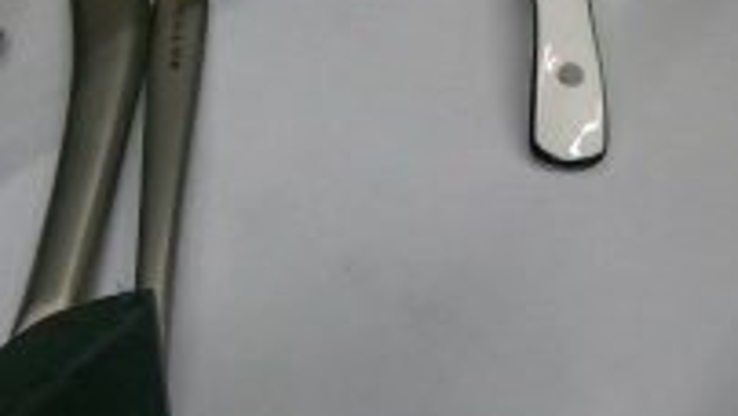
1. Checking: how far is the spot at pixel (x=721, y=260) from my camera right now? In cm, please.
about 15.6 cm
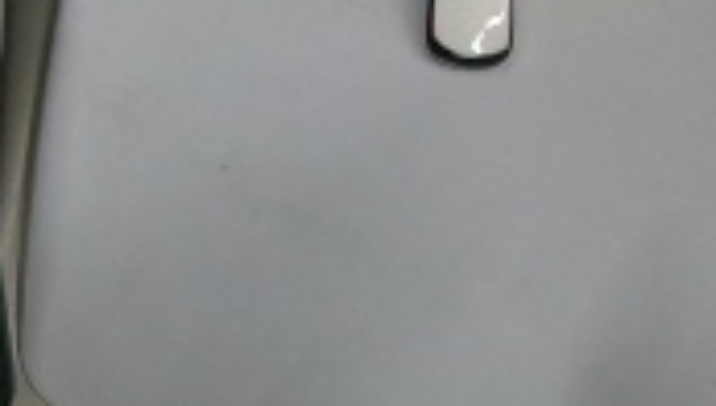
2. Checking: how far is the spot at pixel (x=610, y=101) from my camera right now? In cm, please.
about 17.9 cm
